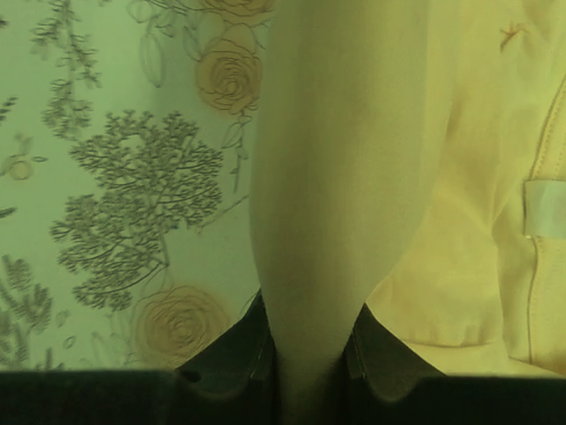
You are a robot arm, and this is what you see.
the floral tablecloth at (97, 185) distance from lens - 0.188 meters
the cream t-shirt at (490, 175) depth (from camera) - 0.183 meters
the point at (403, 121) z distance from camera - 0.105 meters
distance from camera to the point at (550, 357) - 0.191 meters
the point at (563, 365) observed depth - 0.190 meters
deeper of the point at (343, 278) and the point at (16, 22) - the point at (16, 22)
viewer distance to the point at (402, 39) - 0.103 meters
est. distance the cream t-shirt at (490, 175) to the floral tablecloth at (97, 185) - 0.160 meters
